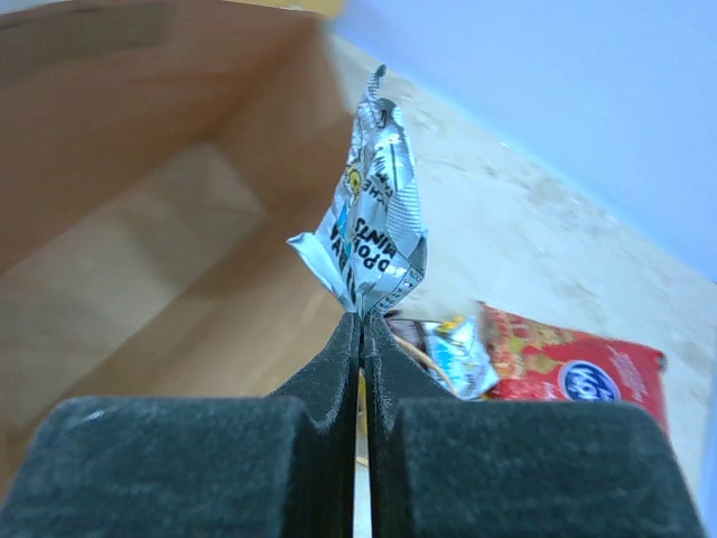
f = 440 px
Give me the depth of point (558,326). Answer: approximately 55.7 centimeters
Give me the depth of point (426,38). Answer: approximately 64.7 centimeters
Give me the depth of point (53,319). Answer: approximately 40.8 centimeters
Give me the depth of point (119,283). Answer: approximately 44.1 centimeters
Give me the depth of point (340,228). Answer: approximately 16.1 centimeters
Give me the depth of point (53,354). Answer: approximately 39.6 centimeters
